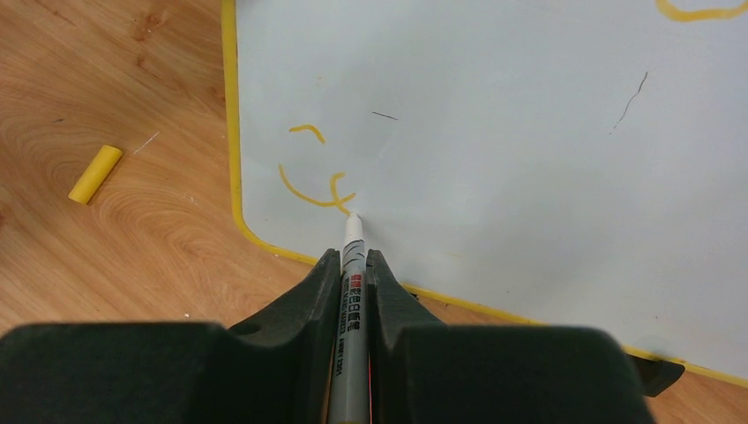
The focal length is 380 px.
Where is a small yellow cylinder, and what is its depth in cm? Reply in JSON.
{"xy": [97, 171], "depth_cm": 24.6}
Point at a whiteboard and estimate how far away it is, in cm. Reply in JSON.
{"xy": [528, 124], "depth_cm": 14.9}
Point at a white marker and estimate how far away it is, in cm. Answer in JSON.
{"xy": [349, 392], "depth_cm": 8.4}
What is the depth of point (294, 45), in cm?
14.8
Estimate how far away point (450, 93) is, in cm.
14.8
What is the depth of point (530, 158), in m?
0.158
